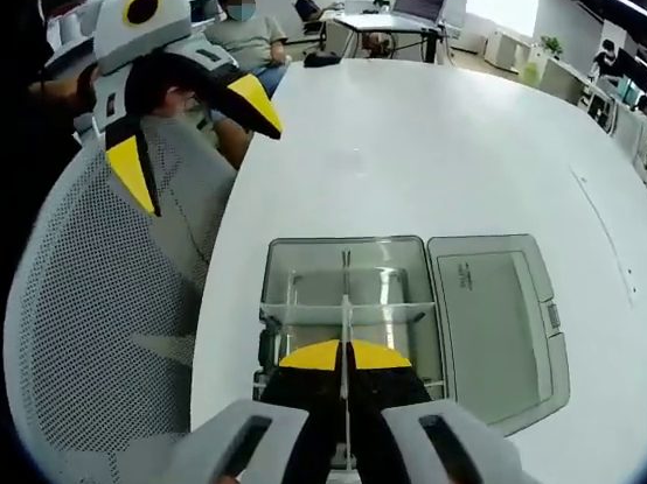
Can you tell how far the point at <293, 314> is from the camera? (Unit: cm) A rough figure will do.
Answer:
17 centimeters
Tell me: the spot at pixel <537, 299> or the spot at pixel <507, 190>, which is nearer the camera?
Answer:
the spot at pixel <537, 299>
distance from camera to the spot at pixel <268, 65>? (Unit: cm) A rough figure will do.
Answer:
109 centimeters
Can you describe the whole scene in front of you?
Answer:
You are at a white table in what looks like an office, with a gripper with yellow-tipped fingers over an open, divided see-through box whose lid lies to the right. Another yellow-tipped gripper is at the upper left, above a grey mesh chair. In the background there are people, desks and other office furniture.
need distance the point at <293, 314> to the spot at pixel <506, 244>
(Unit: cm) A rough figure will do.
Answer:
19 centimeters
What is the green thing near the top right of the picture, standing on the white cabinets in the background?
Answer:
A potted plant
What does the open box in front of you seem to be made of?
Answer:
It seems to be made of clear, slightly tinted plastic.
